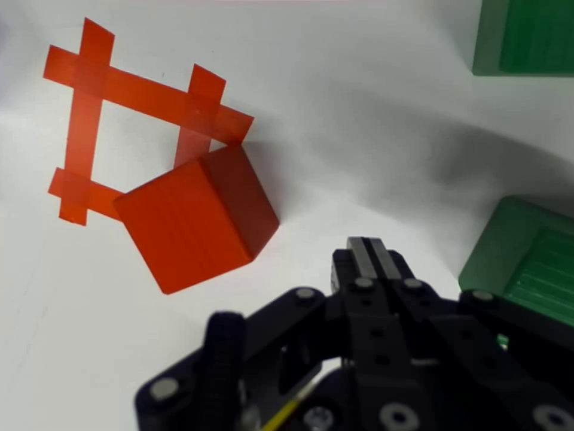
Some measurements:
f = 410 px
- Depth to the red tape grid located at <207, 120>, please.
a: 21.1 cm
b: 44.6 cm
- a
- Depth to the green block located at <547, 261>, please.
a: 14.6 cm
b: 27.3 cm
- a
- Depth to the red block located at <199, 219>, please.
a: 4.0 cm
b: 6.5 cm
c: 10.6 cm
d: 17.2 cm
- d
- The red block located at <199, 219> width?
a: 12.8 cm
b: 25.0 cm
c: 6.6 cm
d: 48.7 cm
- c
